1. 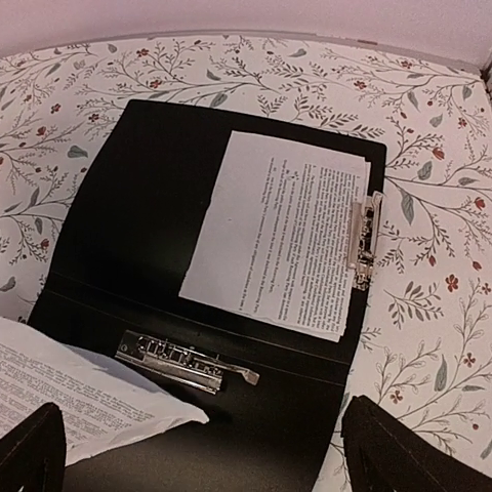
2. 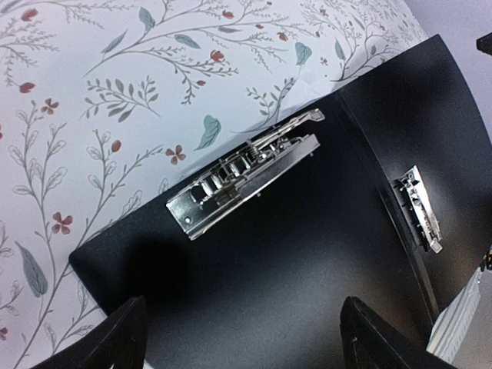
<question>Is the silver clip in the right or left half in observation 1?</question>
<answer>left</answer>
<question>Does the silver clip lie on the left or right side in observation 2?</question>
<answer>right</answer>
